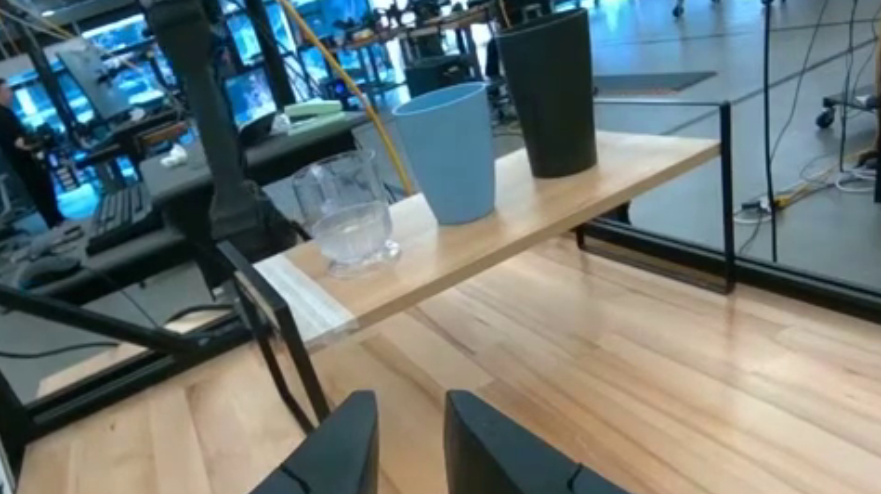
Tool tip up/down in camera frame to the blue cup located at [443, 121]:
Up
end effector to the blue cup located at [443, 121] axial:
40 centimetres
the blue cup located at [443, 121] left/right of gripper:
Right
